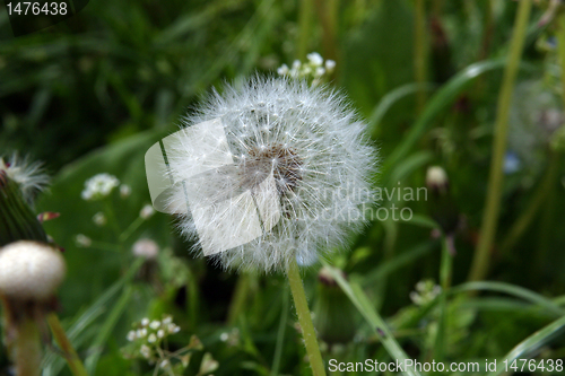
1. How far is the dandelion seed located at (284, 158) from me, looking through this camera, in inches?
7.1 in
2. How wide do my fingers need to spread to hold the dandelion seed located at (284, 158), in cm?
4.6 cm
